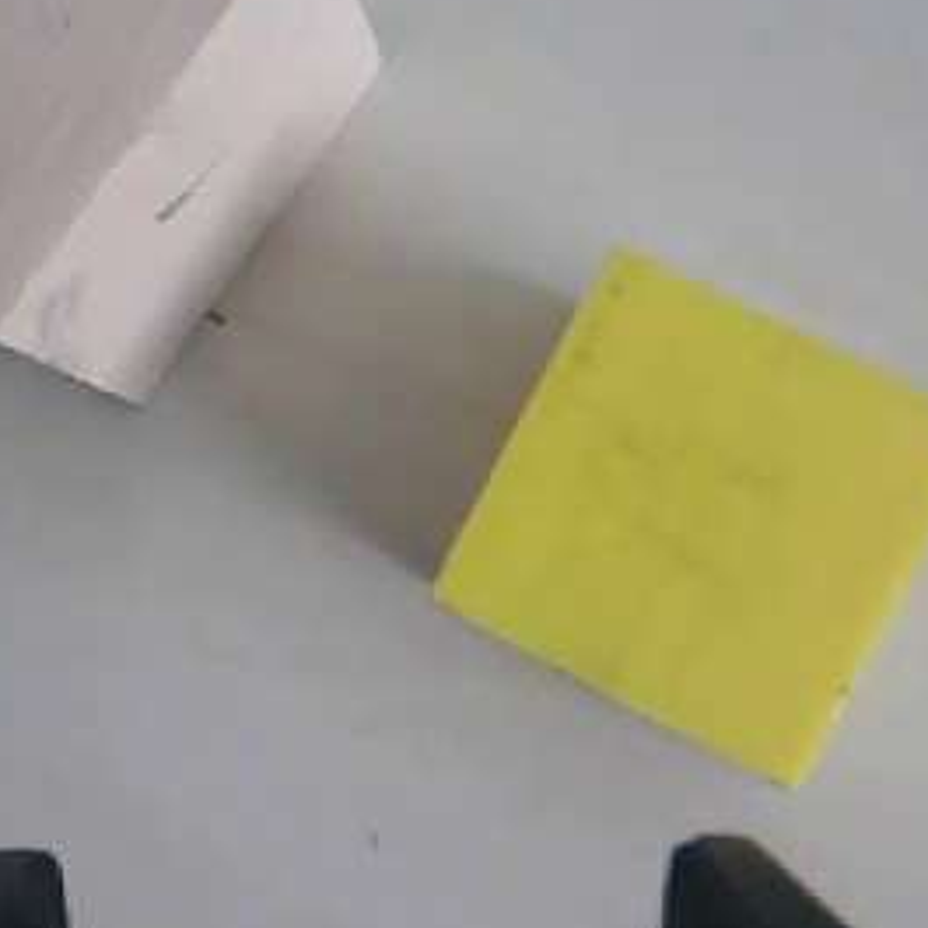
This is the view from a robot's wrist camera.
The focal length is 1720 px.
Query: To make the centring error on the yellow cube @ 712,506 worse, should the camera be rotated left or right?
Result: Left.
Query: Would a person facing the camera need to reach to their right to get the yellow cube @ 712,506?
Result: No.
